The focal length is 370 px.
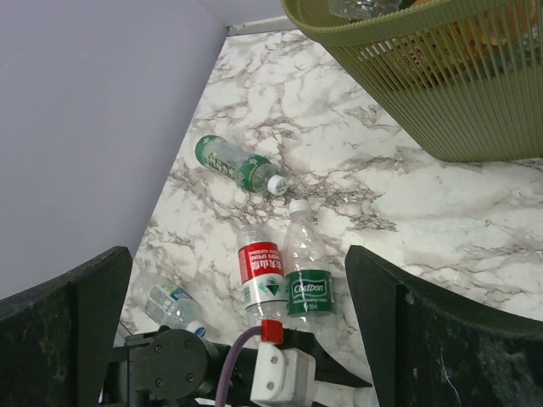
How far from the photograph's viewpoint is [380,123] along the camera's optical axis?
1.834ft

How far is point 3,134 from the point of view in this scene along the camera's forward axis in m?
0.635

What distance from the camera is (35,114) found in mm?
665

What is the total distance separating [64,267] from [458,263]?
0.742 m

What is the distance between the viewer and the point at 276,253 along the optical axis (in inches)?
22.10

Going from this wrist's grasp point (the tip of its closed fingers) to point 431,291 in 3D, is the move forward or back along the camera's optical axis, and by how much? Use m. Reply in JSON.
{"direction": "back", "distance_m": 0.052}

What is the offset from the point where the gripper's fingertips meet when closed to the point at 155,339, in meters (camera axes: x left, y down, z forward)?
(0.087, 0.100, 0.166)

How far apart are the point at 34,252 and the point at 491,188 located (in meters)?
0.795

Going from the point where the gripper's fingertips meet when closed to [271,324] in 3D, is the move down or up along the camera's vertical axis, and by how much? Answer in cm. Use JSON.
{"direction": "down", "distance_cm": 7.9}

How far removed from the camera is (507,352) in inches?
2.25

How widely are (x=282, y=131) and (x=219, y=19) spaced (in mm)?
417

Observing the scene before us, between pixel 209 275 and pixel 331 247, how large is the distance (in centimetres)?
25.2

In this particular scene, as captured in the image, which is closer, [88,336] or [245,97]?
[88,336]

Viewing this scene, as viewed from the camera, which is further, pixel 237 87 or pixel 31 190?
pixel 237 87

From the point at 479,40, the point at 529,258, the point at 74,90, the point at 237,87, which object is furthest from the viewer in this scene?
the point at 237,87

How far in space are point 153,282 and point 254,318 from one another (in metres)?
0.329

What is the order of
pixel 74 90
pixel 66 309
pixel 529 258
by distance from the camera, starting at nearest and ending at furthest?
pixel 66 309 → pixel 529 258 → pixel 74 90

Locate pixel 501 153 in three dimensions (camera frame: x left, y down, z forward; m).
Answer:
(-0.256, -0.055, 0.422)

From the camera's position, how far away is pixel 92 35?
707 millimetres

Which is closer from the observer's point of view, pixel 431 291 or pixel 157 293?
pixel 431 291

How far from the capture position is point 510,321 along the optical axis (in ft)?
0.242

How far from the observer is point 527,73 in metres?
0.279

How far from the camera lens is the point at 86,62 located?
70.8 centimetres

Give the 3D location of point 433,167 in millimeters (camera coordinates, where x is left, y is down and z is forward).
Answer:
(-212, -47, 492)

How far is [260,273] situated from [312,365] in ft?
0.780

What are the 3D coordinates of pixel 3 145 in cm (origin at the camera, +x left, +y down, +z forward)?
(48.7, -10.6, 63.9)

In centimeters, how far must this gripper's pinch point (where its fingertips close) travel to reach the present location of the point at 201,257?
57.4
